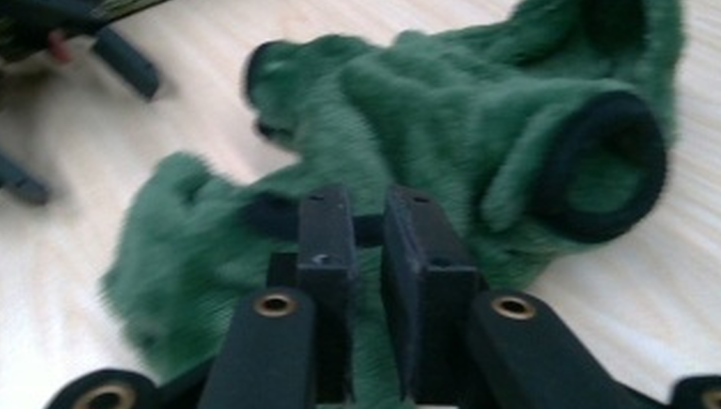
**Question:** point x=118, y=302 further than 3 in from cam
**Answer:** yes

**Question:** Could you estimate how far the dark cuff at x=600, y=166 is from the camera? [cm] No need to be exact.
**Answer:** 17 cm

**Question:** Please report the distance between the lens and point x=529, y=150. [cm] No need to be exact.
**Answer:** 16 cm

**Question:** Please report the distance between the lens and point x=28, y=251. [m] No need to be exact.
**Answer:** 0.21 m

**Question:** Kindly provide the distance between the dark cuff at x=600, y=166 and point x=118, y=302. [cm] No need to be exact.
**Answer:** 16 cm

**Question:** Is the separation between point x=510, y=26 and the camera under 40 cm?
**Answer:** yes

